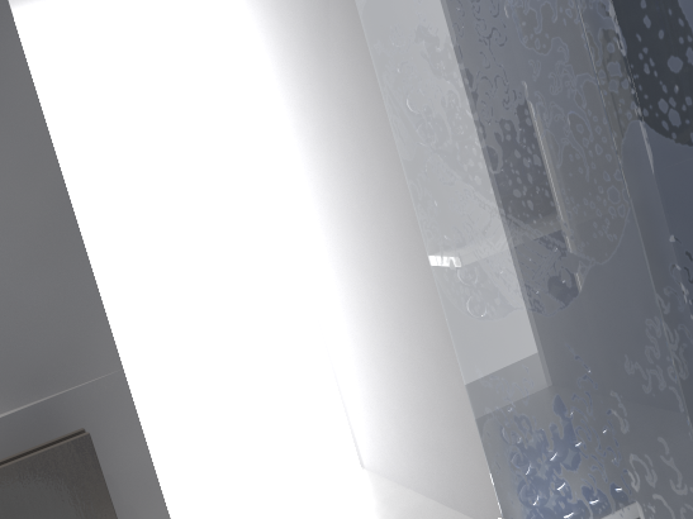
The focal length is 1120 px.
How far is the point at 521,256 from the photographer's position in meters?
2.84

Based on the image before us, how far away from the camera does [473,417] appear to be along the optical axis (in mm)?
3440

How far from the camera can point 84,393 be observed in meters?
2.92

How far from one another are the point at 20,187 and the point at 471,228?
3.88 ft

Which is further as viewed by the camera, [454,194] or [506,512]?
[506,512]

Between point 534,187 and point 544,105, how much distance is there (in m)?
0.23

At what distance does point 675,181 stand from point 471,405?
1344 millimetres

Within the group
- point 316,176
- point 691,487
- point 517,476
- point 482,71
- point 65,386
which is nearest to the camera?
point 691,487

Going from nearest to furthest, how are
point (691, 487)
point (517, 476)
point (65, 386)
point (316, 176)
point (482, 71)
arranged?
point (691, 487), point (482, 71), point (65, 386), point (517, 476), point (316, 176)

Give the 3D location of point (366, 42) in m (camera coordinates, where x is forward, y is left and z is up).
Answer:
(3.27, -0.06, 0.64)

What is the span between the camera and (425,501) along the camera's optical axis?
12.9 ft

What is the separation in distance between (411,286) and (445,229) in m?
0.42

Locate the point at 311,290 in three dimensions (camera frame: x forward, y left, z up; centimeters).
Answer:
(434, 14, -12)

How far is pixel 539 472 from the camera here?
3.13 metres

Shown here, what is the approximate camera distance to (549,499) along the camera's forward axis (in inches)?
123

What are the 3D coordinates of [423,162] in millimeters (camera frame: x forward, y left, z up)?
(3145, -217, 273)

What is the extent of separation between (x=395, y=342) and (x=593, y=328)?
1198mm

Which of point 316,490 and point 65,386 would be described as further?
point 316,490

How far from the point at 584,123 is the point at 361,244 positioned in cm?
144

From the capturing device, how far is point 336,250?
13.1ft

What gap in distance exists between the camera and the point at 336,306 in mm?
4160

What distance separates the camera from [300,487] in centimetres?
444

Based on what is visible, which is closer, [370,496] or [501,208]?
[501,208]
